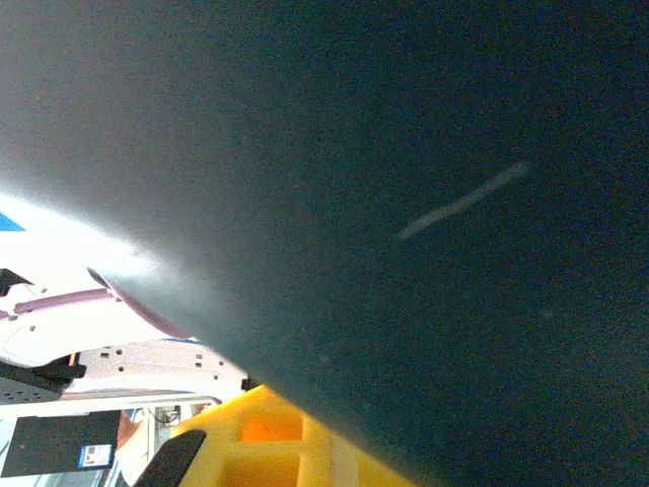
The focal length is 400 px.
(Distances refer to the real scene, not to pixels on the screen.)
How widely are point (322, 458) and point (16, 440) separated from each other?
3.664 feet

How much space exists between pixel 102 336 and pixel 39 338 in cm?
4.9

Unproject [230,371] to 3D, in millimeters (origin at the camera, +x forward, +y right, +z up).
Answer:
(520, -119, -170)

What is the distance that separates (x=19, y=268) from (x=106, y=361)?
37.8 cm

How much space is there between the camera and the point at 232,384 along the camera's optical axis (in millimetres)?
521

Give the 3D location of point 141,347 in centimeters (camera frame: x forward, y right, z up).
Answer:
(45.6, -20.7, -12.2)

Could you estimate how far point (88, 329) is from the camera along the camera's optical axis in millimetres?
327

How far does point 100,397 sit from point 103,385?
335 mm

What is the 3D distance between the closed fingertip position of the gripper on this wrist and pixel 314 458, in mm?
37

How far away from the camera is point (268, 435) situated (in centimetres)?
7.4

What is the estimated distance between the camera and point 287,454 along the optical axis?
59 millimetres

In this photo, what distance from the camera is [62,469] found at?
0.892 meters

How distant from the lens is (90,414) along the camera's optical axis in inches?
36.46

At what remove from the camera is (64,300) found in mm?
333

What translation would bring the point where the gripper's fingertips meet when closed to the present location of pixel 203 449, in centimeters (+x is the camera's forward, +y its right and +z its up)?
(-3.5, -1.9, 0.3)

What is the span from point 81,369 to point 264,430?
0.416 meters

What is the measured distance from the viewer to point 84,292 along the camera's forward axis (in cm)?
33.4

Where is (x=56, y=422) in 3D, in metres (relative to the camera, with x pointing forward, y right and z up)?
(0.896, -0.604, -0.412)

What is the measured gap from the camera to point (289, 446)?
0.197 feet
